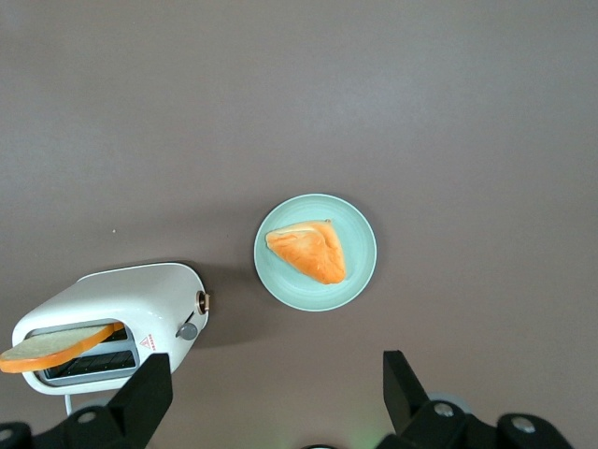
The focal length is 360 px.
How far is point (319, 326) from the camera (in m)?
0.64
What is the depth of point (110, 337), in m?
0.49
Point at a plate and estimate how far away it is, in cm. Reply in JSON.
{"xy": [290, 285], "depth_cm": 61.9}
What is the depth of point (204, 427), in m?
0.69
